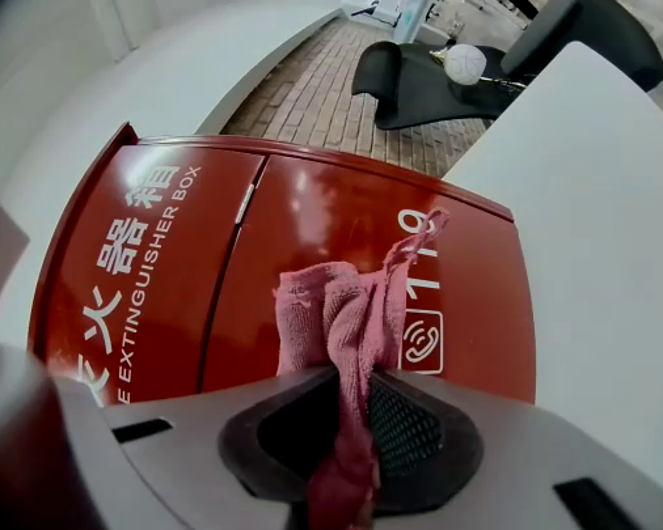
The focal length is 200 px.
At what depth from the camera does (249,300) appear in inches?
4.87

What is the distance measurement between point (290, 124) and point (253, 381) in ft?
2.752

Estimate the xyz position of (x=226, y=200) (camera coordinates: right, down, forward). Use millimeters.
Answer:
(-83, -50, 145)

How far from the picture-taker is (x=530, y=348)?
0.129 meters

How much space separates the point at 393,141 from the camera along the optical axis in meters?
0.716

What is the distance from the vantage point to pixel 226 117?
1.870 feet

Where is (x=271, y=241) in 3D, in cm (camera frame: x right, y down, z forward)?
(-4.2, -1.7, 13.8)

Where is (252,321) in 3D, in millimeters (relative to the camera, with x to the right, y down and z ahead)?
(-50, 35, 120)

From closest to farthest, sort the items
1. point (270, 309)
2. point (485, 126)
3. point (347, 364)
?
point (347, 364) → point (270, 309) → point (485, 126)

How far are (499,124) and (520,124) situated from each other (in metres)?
0.049

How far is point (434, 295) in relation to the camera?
0.137 meters

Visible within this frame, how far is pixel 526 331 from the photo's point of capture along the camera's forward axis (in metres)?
0.135

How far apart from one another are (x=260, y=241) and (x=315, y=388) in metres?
0.101

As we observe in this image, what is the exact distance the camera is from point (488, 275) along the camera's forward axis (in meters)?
0.150

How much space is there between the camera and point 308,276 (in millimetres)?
107

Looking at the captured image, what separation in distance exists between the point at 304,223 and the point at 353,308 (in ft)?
0.251

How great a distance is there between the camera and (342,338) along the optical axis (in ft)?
0.327

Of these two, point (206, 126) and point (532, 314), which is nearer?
point (532, 314)

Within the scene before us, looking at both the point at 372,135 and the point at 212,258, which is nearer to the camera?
the point at 212,258

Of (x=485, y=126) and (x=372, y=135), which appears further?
(x=485, y=126)

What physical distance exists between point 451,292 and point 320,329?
0.355ft

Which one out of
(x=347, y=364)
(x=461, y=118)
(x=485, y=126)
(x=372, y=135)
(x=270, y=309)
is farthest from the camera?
(x=485, y=126)

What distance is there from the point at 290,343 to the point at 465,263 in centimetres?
15.5
